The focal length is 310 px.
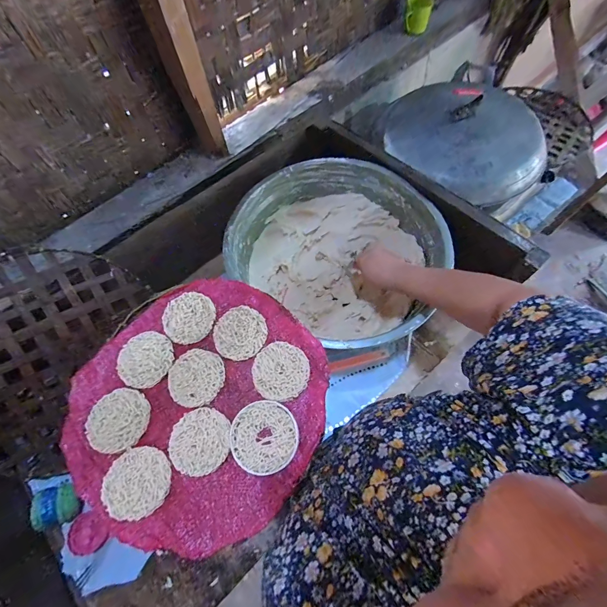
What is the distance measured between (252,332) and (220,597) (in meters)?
0.449

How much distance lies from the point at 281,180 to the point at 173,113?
282 millimetres

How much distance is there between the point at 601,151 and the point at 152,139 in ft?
8.732

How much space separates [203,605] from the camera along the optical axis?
51.1cm

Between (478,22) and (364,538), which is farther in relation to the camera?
(478,22)

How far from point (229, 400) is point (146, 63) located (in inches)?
25.21

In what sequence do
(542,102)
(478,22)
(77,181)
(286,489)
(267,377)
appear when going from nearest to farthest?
1. (286,489)
2. (267,377)
3. (77,181)
4. (478,22)
5. (542,102)

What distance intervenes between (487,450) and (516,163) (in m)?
0.805

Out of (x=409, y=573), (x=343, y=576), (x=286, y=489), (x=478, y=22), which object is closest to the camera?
(x=409, y=573)

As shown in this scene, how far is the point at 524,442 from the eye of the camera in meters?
0.207

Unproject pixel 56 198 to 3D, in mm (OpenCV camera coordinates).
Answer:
(-513, -219, 650)

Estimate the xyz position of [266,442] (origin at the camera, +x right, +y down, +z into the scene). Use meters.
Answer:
(-0.047, 0.178, 0.400)

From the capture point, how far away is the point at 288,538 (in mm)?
309

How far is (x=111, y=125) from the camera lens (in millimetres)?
630

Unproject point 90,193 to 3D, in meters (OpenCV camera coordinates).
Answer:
(-0.472, -0.244, 0.691)

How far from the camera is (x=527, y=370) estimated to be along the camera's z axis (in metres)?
0.257

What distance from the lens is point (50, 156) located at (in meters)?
0.591

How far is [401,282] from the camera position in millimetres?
509

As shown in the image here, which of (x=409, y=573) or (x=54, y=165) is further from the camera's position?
(x=54, y=165)

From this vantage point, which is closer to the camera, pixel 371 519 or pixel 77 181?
pixel 371 519

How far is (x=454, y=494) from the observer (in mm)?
219

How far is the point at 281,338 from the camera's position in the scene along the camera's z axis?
1.499ft

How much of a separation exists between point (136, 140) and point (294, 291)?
480 millimetres
